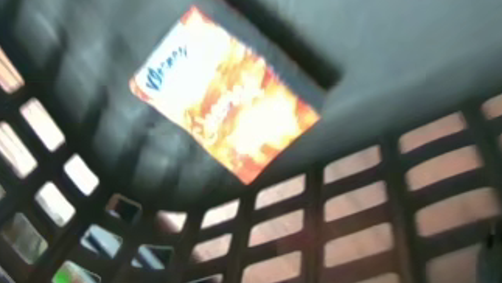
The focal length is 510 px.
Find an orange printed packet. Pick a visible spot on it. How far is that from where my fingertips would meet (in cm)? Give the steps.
Where the fingertips would meet: at (225, 246), depth: about 9.5 cm
Orange printed packet: at (227, 92), depth: about 21.7 cm
Ahead = object depth - fingertip depth = 21.7 - 9.5 = 12.2 cm
Right of the fingertips: about 0.0 cm
Down from the fingertips: about -2.3 cm
Straight-line distance = sqrt(ahead^2 + right^2 + down^2) = sqrt(12.2^2 + 0.0^2 + (-2.3)^2) = 12.4 cm
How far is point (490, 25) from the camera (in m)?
0.201
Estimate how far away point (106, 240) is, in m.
0.253
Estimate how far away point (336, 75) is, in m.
0.226
